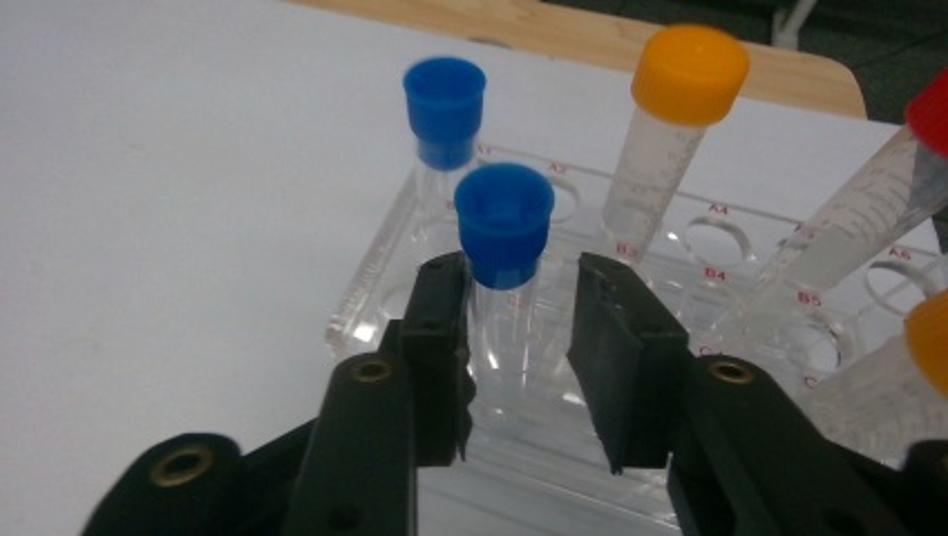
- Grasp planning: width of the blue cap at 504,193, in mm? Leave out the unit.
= 14
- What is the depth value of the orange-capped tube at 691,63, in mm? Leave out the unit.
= 94
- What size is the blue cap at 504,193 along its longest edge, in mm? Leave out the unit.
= 22
